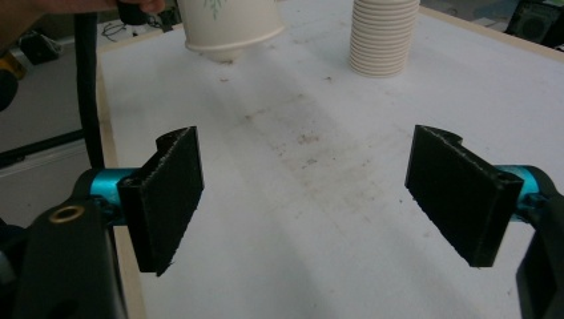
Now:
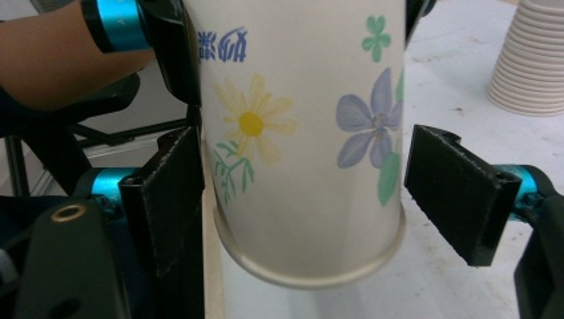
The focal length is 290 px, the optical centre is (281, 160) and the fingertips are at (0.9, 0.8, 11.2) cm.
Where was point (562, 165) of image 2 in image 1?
[396, 110]
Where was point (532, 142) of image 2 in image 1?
[378, 97]
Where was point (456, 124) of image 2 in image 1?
[328, 90]
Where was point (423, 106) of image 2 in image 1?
[301, 79]
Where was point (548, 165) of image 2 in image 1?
[388, 111]
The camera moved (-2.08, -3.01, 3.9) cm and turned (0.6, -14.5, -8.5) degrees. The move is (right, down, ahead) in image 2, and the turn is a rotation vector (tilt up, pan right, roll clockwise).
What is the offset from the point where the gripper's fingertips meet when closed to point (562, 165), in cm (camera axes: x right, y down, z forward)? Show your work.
Same point in image 1: (396, 110)
Lens distortion: small
Without the rotation = (396, 110) rotated by (-0.6, 14.5, 8.5) degrees = (500, 132)
Shift in x = 500 - 562 = -62 px
Pixels from centre = 500 - 281 = 219 px
Depth = (focal length × move right - pixels from centre × move ahead) / shift = (290 × (-2.08) - 219 × 3.9) / (-62) = (-603.2 - 854.1) / (-62) = -1457.3 / (-62) = 23.5 cm
Right of the camera ≈ 23.0 cm
Down from the camera ≈ 0.4 cm
Offset = (right, down, depth) - fingertips = (23.0, 0.4, 23.5) - (0.9, 0.8, 11.2) = (22.1, -0.4, 12.3) cm
Would closing now pinch that exact spot? no
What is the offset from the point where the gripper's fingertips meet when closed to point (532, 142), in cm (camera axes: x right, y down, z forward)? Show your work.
Same point in image 1: (378, 97)
Lens distortion: small
Without the rotation = (378, 97) rotated by (-0.6, 14.5, 8.5) degrees = (478, 115)
Shift in x = 478 - 532 = -54 px
Pixels from centre = 478 - 281 = 197 px
Depth = (focal length × move right - pixels from centre × move ahead) / shift = (290 × (-2.08) - 197 × 3.9) / (-54) = (-603.2 - 768.3) / (-54) = -1371.5 / (-54) = 25.4 cm
Right of the camera ≈ 22.3 cm
Down from the camera ≈ -1.5 cm
Offset = (right, down, depth) - fingertips = (22.3, -1.5, 25.4) - (0.9, 0.8, 11.2) = (21.4, -2.3, 14.2) cm
Would closing now pinch that exact spot? no
